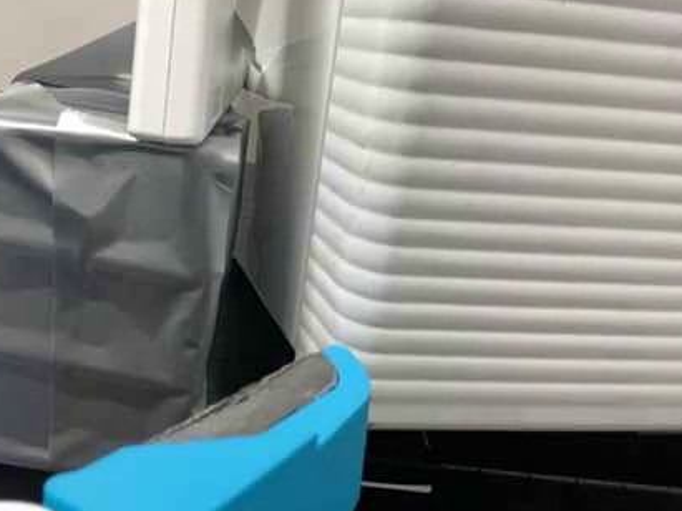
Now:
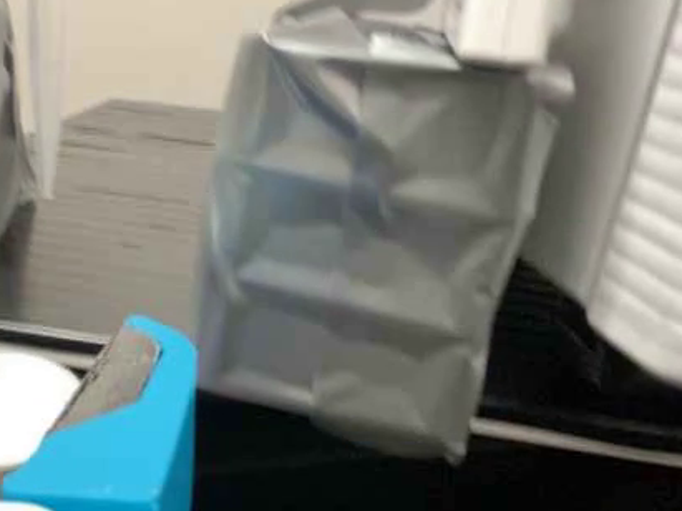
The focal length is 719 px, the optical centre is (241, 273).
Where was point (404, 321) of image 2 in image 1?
[124, 375]
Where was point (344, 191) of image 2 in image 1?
[50, 256]
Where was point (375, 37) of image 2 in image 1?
[65, 111]
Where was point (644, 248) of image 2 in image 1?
[319, 301]
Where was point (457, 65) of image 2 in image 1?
[136, 140]
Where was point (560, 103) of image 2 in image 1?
[228, 174]
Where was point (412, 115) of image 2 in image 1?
[103, 184]
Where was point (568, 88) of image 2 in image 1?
[234, 161]
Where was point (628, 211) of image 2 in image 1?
[310, 268]
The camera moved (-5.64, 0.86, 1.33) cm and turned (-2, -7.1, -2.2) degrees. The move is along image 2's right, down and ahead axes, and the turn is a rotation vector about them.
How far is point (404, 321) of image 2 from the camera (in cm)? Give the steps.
Same point in image 1: (124, 375)
Lens distortion: small
With the camera's turn undone = (124, 375) rotated by (2, 7.1, 2.2) degrees = (211, 346)
Shift in x = 211 - 404 = -193 px
Pixels from centre = 211 - 241 = -30 px
Depth = (focal length × move right - pixels from centre × move ahead) / shift = (719 × (-5.64) - (-30) × 1.33) / (-193) = (-4055.16 - (-39.9)) / (-193) = -4015.26 / (-193) = 20.8 cm
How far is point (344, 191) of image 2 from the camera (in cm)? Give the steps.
Same point in image 1: (50, 256)
Lens distortion: small
With the camera's turn undone = (50, 256) rotated by (2, 7.1, 2.2) degrees = (144, 226)
Shift in x = 144 - 344 = -200 px
Pixels from centre = 144 - 241 = -97 px
Depth = (focal length × move right - pixels from centre × move ahead) / shift = (719 × (-5.64) - (-97) × 1.33) / (-200) = (-4055.16 - (-129.01)) / (-200) = -3926.15 / (-200) = 19.6 cm
